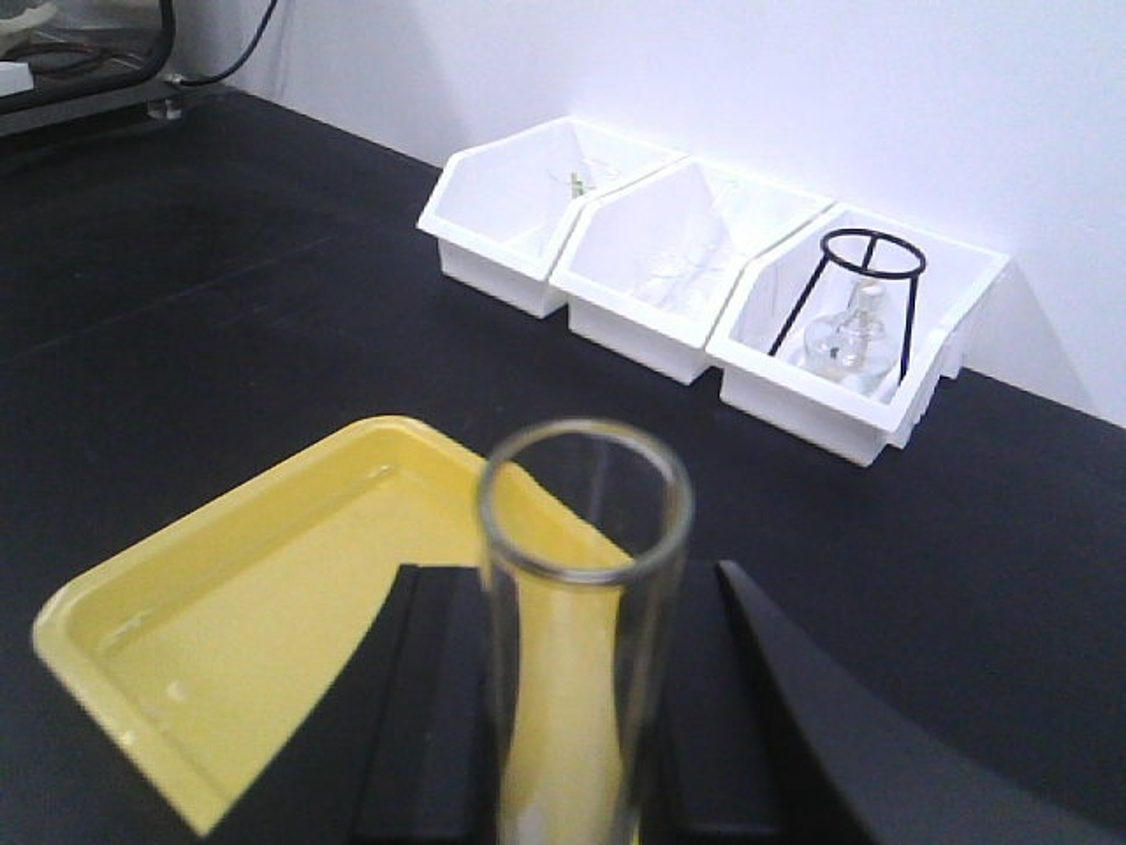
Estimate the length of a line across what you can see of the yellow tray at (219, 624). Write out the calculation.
True size ~ 27.4 cm
Endpoints: (109, 735), (421, 422)
Size in the image = sqrt((421 - 109)**2 + (735 - 422)**2) = 442 px
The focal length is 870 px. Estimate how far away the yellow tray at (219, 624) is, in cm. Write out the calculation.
Depth = focal length * true size / size in the image = 870 * 27.4 / 442 = 53.9 cm
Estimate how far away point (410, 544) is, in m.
0.566
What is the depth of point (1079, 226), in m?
0.711
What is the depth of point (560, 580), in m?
0.085
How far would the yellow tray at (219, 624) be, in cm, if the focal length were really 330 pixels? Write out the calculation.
Depth = focal length * true size / size in the image = 330 * 27.4 / 442 = 20.5 cm
